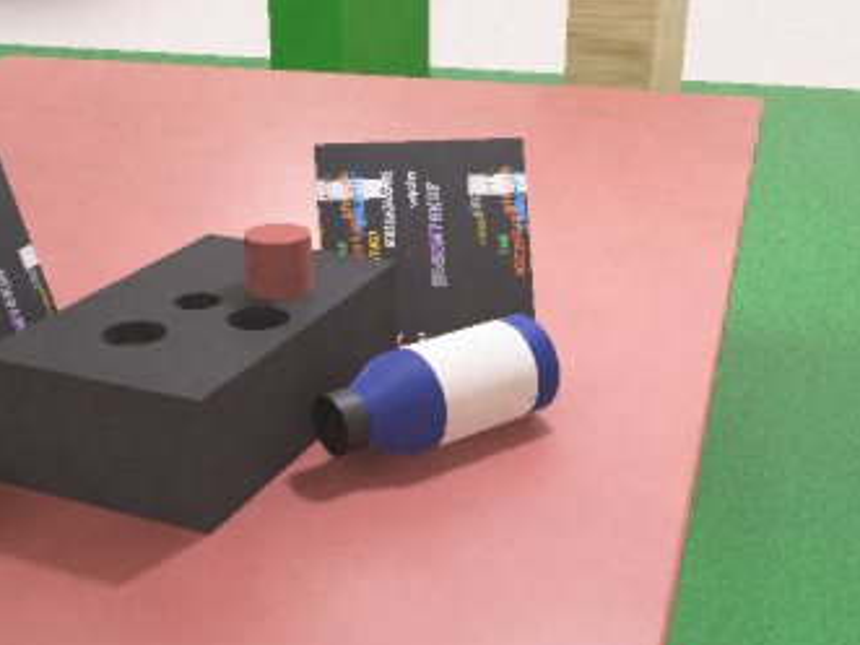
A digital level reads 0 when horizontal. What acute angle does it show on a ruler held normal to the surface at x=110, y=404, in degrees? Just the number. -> 0
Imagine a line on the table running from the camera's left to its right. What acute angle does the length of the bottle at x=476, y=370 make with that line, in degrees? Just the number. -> 38
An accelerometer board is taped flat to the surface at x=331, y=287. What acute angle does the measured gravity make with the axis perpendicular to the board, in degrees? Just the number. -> 1
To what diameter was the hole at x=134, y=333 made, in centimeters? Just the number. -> 3.1
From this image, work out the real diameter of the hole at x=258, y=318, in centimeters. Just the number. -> 3.1
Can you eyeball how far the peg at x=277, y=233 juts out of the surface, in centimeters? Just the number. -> 2.9
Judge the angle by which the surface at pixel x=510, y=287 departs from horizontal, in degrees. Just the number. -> 61
